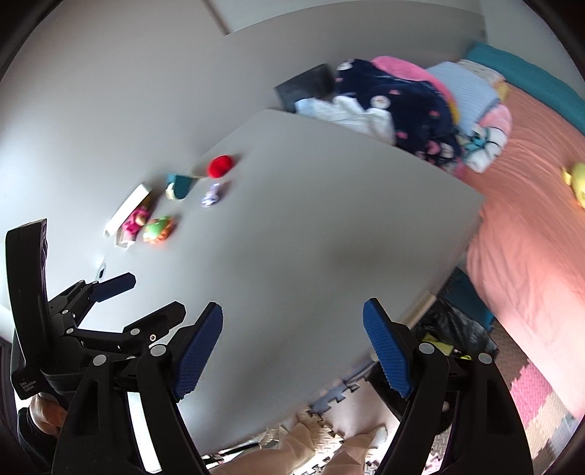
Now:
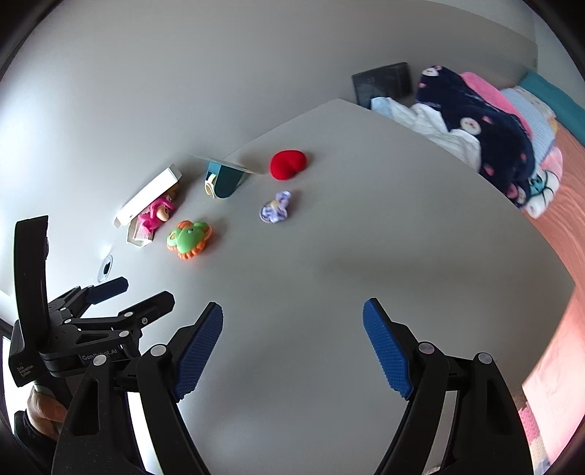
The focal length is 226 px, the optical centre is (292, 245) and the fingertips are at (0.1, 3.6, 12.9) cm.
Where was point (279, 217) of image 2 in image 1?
[212, 201]
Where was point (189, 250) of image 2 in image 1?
[157, 236]
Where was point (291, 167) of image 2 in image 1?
[221, 167]
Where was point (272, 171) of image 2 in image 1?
[210, 173]
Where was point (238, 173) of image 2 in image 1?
[189, 179]
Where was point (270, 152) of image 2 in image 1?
[210, 160]
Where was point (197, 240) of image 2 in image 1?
[162, 228]
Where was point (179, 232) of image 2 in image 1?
[150, 226]
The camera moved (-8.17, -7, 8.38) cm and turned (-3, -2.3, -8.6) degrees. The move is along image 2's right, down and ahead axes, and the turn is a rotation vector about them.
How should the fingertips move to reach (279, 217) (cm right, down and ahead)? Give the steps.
Same point in image 1: (212, 201)
Lens distortion: too large to triangulate
Estimated depth ≈ 23.2 cm
Right of the camera = (x − centre x) × depth ÷ focal length = (279 − 292) × 23.2 ÷ 226 = -1.3 cm
Down from the camera = (y − centre y) × depth ÷ focal length = (217 − 245) × 23.2 ÷ 226 = -2.9 cm
Offset = (right, down, depth) − fingertips = (-1.3, -2.9, 23.2) − (0.1, 3.6, 12.9) = (-1.4, -6.5, 10.3) cm
Between the fingers? no
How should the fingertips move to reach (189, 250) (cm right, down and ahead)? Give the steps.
Same point in image 1: (157, 236)
Lens distortion: too large to triangulate
Estimated depth ≈ 24.1 cm
Right of the camera ≈ -11.8 cm
Down from the camera ≈ 0.6 cm
Offset = (right, down, depth) − fingertips = (-11.8, 0.6, 24.1) − (0.1, 3.6, 12.9) = (-11.9, -3.0, 11.2) cm
Between the fingers? no
